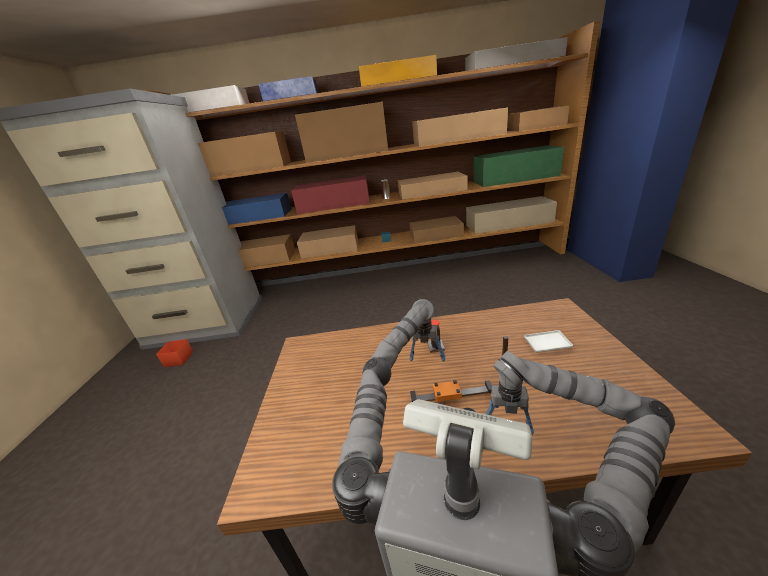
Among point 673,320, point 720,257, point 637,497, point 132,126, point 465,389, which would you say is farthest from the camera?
point 720,257

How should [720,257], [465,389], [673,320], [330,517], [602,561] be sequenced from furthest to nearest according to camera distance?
[720,257], [673,320], [465,389], [330,517], [602,561]

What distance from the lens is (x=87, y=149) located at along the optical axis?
2.593 metres

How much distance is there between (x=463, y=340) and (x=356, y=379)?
0.658 meters

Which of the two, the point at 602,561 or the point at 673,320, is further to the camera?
the point at 673,320

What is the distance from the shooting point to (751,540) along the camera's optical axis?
1.479 meters

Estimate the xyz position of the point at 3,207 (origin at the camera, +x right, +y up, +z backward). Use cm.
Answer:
(-337.5, 71.4, -274.7)

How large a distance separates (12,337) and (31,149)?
63.62 inches

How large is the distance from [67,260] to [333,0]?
12.109 feet

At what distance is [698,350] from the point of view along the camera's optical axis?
2.549 meters

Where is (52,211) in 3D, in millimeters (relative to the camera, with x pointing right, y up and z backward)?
(-3379, 780, -3157)

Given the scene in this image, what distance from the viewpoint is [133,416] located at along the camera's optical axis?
2.728 m

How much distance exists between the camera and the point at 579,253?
425.6cm

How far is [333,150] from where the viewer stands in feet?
11.487

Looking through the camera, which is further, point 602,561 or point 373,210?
point 373,210

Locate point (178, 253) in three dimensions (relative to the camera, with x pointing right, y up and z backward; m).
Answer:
(-2.058, 0.345, -3.101)

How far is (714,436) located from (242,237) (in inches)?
187.79

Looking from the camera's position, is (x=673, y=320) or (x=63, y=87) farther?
(x=63, y=87)

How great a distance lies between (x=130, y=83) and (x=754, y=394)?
6.513m

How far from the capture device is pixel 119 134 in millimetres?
2599

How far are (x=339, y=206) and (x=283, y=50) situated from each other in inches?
72.73

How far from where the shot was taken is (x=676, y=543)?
150.5cm

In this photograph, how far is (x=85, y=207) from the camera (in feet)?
9.353
